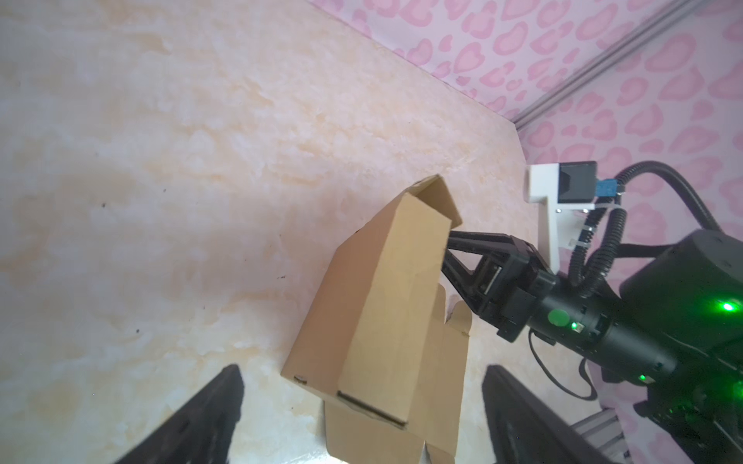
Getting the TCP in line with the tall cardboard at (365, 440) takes 0.1 inches to the right and 9.2 inches down.
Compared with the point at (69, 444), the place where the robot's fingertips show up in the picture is higher.
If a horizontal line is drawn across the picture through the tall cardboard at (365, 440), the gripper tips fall above it.
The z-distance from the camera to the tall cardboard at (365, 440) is 11.2 inches.
